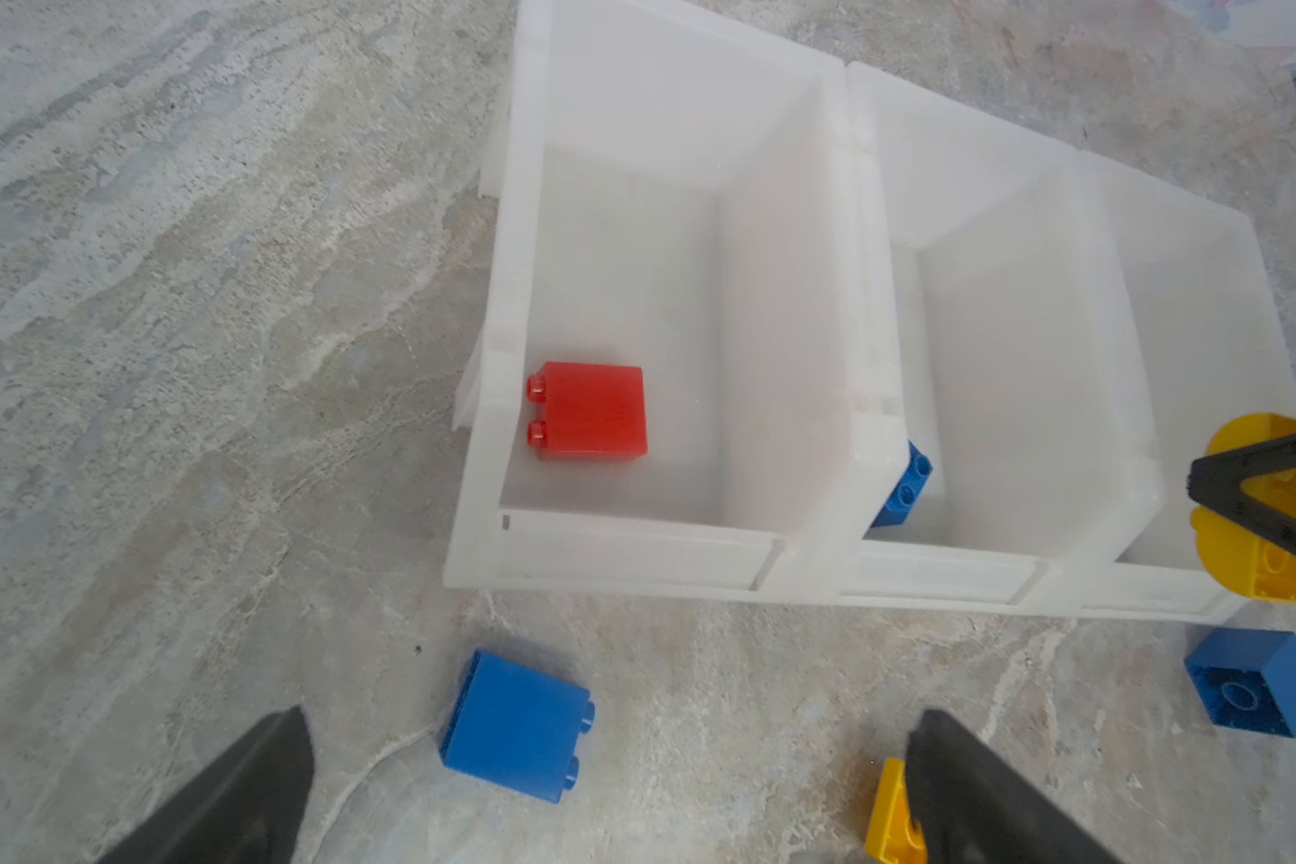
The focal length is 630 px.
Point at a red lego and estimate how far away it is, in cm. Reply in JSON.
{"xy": [593, 398], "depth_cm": 22.5}
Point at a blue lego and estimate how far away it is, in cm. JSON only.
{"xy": [519, 723], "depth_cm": 19.1}
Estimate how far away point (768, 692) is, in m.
0.237
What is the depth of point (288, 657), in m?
0.189
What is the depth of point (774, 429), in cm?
22.5
